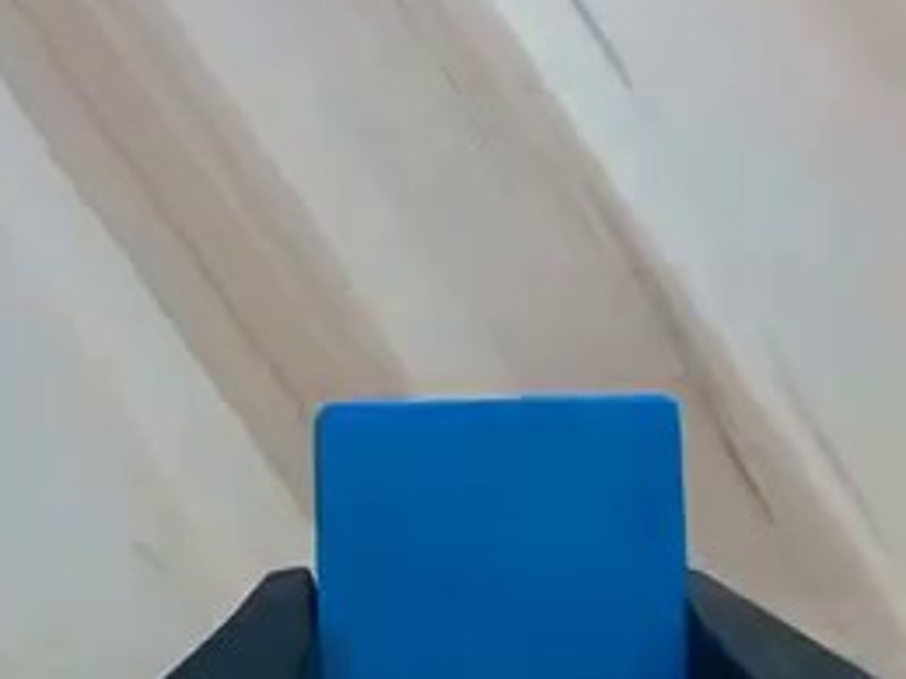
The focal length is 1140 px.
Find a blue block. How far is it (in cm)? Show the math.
Location: (498, 502)
Endpoints: (320, 584), (684, 574)
Apparent size = √((684 − 320)² + (584 − 574)²) = 364 px
Real size ≈ 3.1 cm
Distance = focal length × real size / apparent size = 1140 × 3.1 / 364 = 9.7 cm
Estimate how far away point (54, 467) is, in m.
0.195
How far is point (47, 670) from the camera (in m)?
0.198
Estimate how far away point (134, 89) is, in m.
0.189
